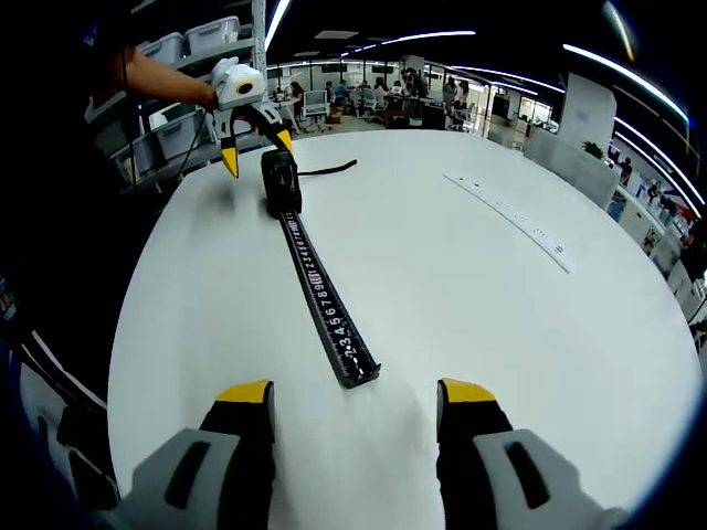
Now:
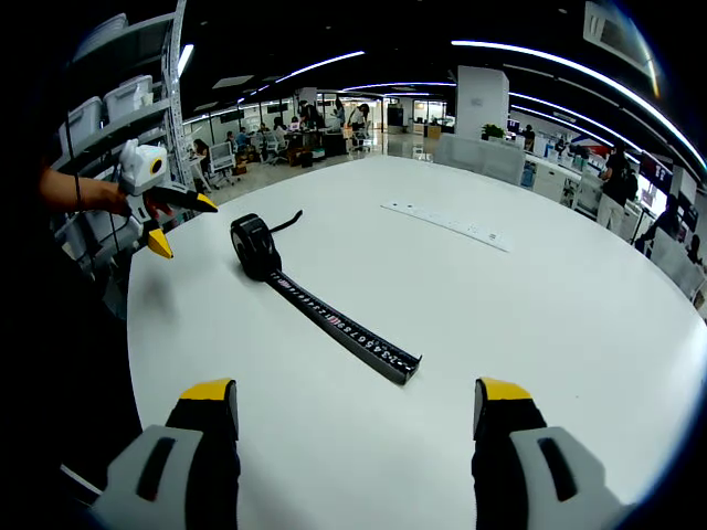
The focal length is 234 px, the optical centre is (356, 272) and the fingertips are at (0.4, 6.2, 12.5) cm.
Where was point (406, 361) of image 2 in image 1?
[362, 362]
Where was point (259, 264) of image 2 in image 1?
[276, 200]
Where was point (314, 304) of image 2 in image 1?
[307, 254]
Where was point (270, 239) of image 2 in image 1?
[293, 176]
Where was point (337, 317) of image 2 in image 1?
[321, 276]
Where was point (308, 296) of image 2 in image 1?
[307, 245]
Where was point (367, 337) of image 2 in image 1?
[337, 311]
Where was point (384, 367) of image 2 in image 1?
[334, 358]
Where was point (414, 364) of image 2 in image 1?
[371, 370]
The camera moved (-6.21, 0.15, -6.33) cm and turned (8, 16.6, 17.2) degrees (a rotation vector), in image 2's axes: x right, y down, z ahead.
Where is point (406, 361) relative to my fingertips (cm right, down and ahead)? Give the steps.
Same point in image 1: (362, 362)
Lens distortion: small
With the camera's turn undone = (362, 362) rotated by (-8, -16.6, -17.2) degrees = (326, 408)
Shift in x = 326 - 406 = -80 px
Pixels from centre = 326 - 356 = -30 px
Depth = (focal length * move right - pixels from centre * move ahead) / shift = (234 * (-6.21) - (-30) * (-6.33)) / (-80) = (-1453.14 - 189.9) / (-80) = -1643.04 / (-80) = 20.5 cm
Right of the camera ~ 4.6 cm
Down from the camera ~ 8.4 cm
Offset = (right, down, depth) - fingertips = (4.6, 8.4, 20.5) - (0.4, 6.2, 12.5) = (4.2, 2.2, 8.0) cm
If I closed now, would that point be between the fingertips? no
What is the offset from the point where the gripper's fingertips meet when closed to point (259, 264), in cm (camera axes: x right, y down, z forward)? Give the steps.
Same point in image 1: (276, 200)
Lens distortion: small
With the camera's turn undone = (276, 200) rotated by (-8, -16.6, -17.2) degrees = (177, 266)
Shift in x = 177 - 259 = -82 px
Pixels from centre = 177 - 356 = -179 px
Depth = (focal length * move right - pixels from centre * move ahead) / shift = (234 * (-6.21) - (-179) * (-6.33)) / (-82) = (-1453.14 - 1133.07) / (-82) = -2586.21 / (-82) = 31.5 cm
Right of the camera ~ -14.0 cm
Down from the camera ~ -1.2 cm
Offset = (right, down, depth) - fingertips = (-14.0, -1.2, 31.5) - (0.4, 6.2, 12.5) = (-14.4, -7.4, 19.0) cm
If I closed now, would that point be between the fingertips? no
